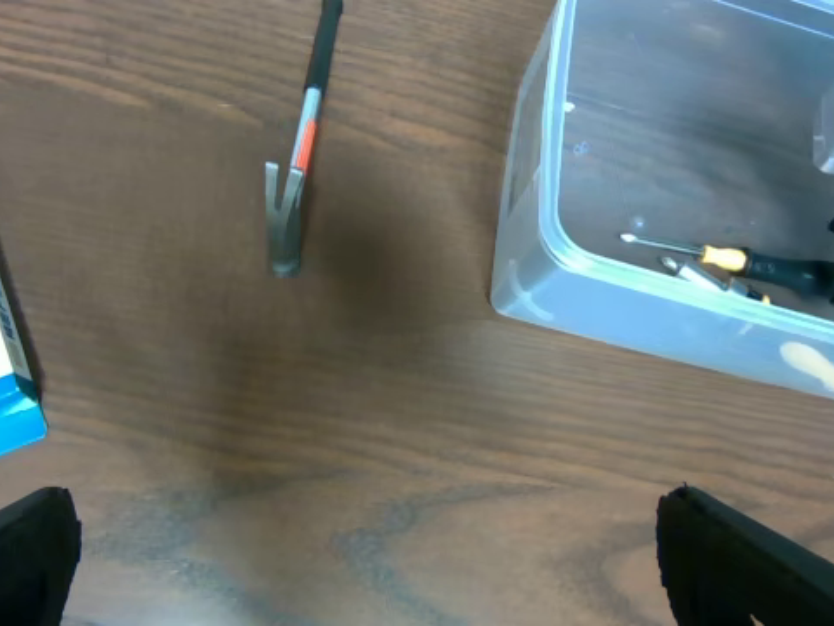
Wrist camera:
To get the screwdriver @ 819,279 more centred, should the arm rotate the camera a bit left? no
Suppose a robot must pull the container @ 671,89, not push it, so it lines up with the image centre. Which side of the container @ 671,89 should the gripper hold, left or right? left
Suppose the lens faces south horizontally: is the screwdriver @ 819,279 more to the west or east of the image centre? west
